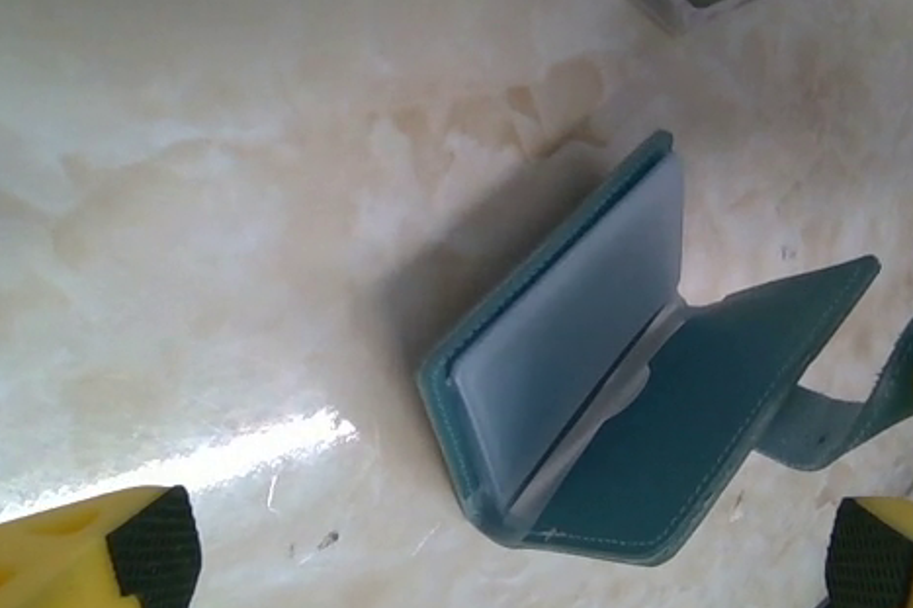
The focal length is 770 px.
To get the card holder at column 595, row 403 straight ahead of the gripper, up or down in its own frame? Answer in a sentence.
The gripper should go down.

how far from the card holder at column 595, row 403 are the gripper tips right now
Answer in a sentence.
I estimate 13.1cm.

